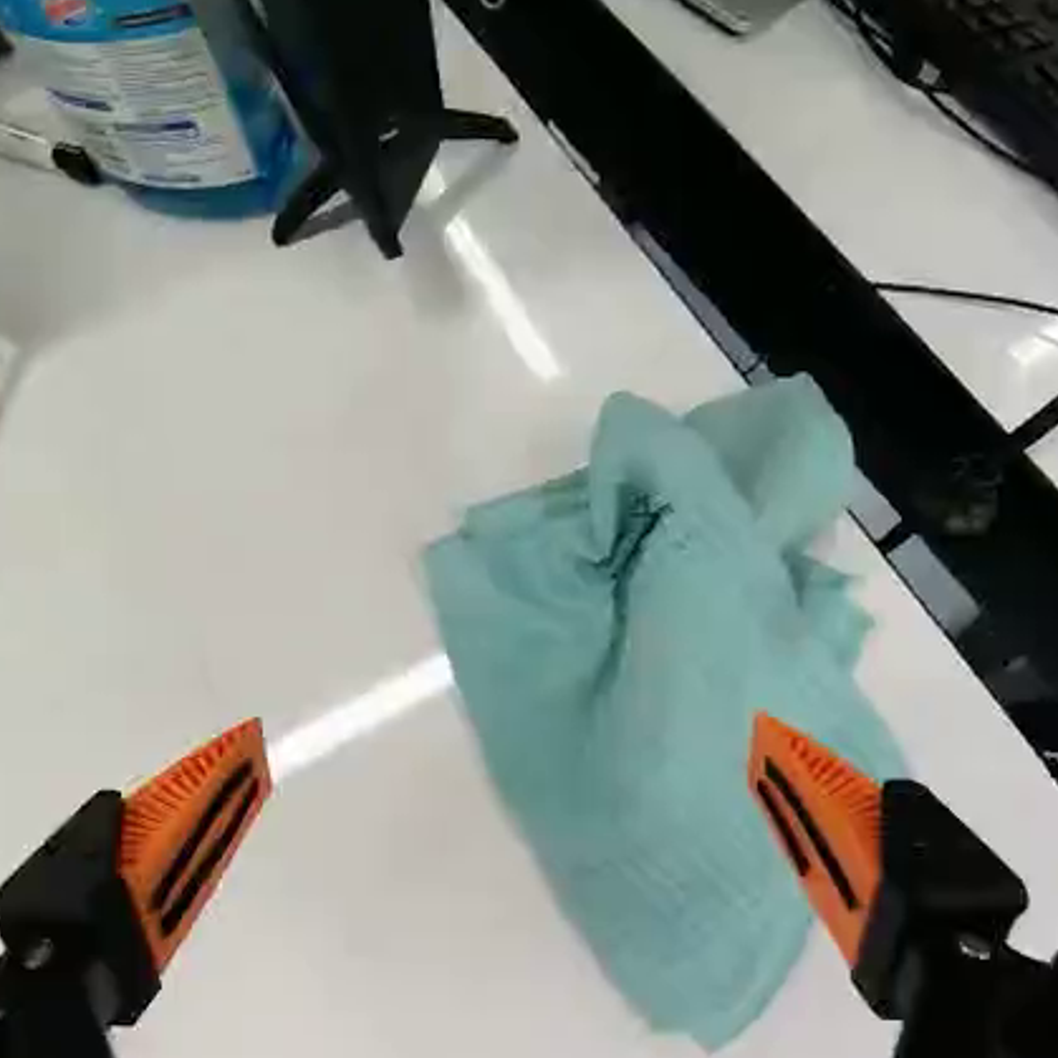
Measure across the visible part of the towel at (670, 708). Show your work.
Physical size ~ 25.8 cm
Opposite edges: (619, 394), (726, 1042)
Size in pixels = sqrt((726 - 619)**2 + (1042 - 394)**2) = 657 px
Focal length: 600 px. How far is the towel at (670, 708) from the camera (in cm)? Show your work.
Distance = focal length * physical size / size in pixels = 600 * 25.8 / 657 = 23.6 cm
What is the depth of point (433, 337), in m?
0.326
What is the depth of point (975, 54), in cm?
32.2
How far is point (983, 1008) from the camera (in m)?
0.093
